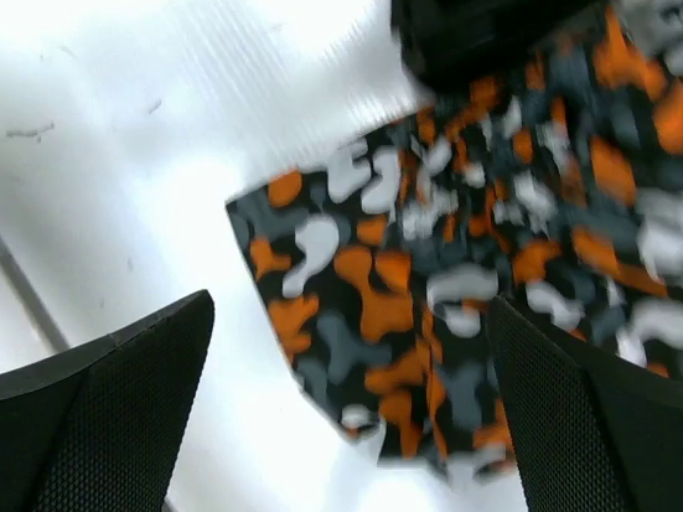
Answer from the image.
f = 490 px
How far does the shorts at pixel (x=456, y=258) sit from the spot at (x=210, y=164)?
The actual distance between the spot at (x=210, y=164) and the shorts at pixel (x=456, y=258) is close to 190 mm.

How far does the spot at (x=252, y=37) sit from the spot at (x=249, y=200)?
The actual distance between the spot at (x=249, y=200) and the spot at (x=252, y=37) is close to 113 mm.

How far does the spot at (x=454, y=98) sit from the spot at (x=505, y=355)?
The actual distance between the spot at (x=505, y=355) and the spot at (x=454, y=98) is close to 210 mm.

